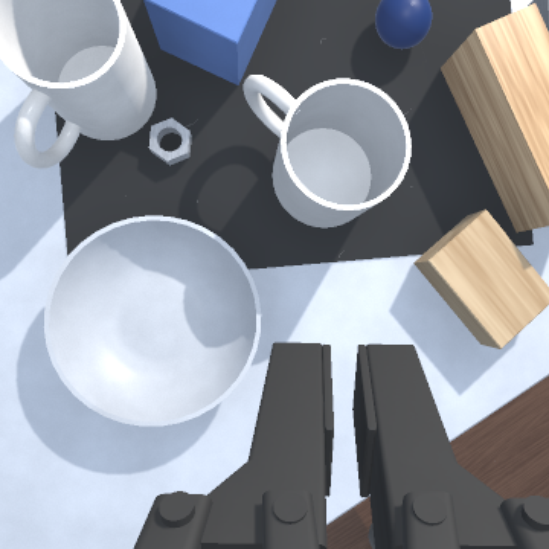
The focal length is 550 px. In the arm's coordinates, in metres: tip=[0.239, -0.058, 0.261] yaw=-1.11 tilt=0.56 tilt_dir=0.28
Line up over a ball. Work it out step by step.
Ball: at (403, 22)
Spot straight below the gripper: (272, 313)
Offset right in the image ≈ 0.083 m
Offset up in the image ≈ 0.199 m
Image right, in the arm's axes = (cos(yaw), sin(yaw)) = (cos(-1.11), sin(-1.11)) = (0.445, -0.896)
Image up, in the arm's axes = (-sin(yaw), cos(yaw)) = (0.896, 0.445)
Move = offset right * image right + offset up * image up = 0.083 * (0.445, -0.896) + 0.199 * (0.896, 0.445) = (0.215, 0.014) m
Target = tip + move = (0.239, -0.058) + (0.215, 0.014) = (0.454, -0.044) m
Length of the move = sqrt(0.215^2 + 0.014^2) = 0.215 m
Lined up to begin with (within 0.02 m)? 0.215 >= 0.02, so no
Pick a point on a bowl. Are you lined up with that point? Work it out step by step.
Bowl: at (153, 321)
Spot straight below the gripper: (272, 313)
Offset right in the image ≈ -0.081 m
Offset up in the image ≈ -0.006 m
Image right, in the arm's axes = (cos(yaw), sin(yaw)) = (cos(-1.11), sin(-1.11)) = (0.445, -0.896)
Image up, in the arm's axes = (-sin(yaw), cos(yaw)) = (0.896, 0.445)
Move = offset right * image right + offset up * image up = -0.081 * (0.445, -0.896) + (-0.006) * (0.896, 0.445) = (-0.041, 0.070) m
Target = tip + move = (0.239, -0.058) + (-0.041, 0.070) = (0.198, 0.012) m
Length of the move = sqrt((-0.041)^2 + 0.070^2) = 0.081 m
Lined up (within 0.02 m)? 0.081 >= 0.02, so no
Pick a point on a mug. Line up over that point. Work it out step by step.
Mug: at (333, 147)
Spot straight below the gripper: (272, 313)
Offset right in the image ≈ 0.042 m
Offset up in the image ≈ 0.120 m
Image right, in the arm's axes = (cos(yaw), sin(yaw)) = (cos(-1.11), sin(-1.11)) = (0.445, -0.896)
Image up, in the arm's axes = (-sin(yaw), cos(yaw)) = (0.896, 0.445)
Move = offset right * image right + offset up * image up = 0.042 * (0.445, -0.896) + 0.120 * (0.896, 0.445) = (0.126, 0.016) m
Target = tip + move = (0.239, -0.058) + (0.126, 0.016) = (0.365, -0.042) m
Length of the move = sqrt(0.126^2 + 0.016^2) = 0.127 m
Lined up to begin with (within 0.02 m)? 0.127 >= 0.02, so no
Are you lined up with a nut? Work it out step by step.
Nut: at (163, 130)
Spot straight below the gripper: (272, 313)
Offset right in the image ≈ -0.077 m
Offset up in the image ≈ 0.124 m
Image right, in the arm's axes = (cos(yaw), sin(yaw)) = (cos(-1.11), sin(-1.11)) = (0.445, -0.896)
Image up, in the arm's axes = (-sin(yaw), cos(yaw)) = (0.896, 0.445)
Move = offset right * image right + offset up * image up = -0.077 * (0.445, -0.896) + 0.124 * (0.896, 0.445) = (0.077, 0.124) m
Target = tip + move = (0.239, -0.058) + (0.077, 0.124) = (0.316, 0.066) m
Length of the move = sqrt(0.077^2 + 0.124^2) = 0.146 m
Lined up (within 0.02 m)? 0.146 >= 0.02, so no
